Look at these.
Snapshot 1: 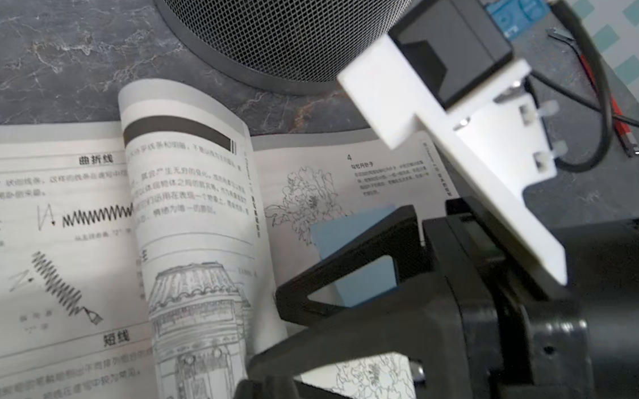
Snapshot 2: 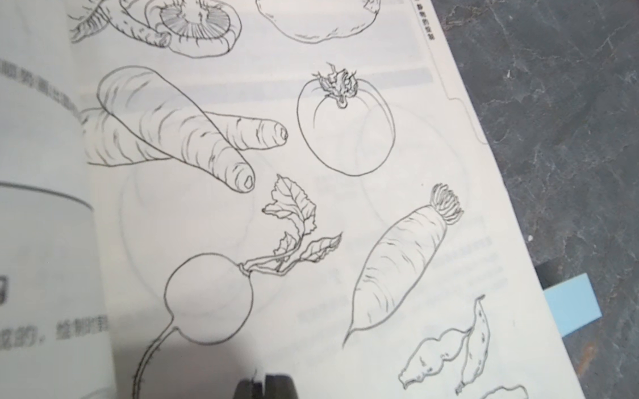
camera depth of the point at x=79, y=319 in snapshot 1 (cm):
18
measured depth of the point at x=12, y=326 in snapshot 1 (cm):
16
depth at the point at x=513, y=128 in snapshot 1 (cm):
13
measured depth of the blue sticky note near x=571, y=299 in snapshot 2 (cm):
20
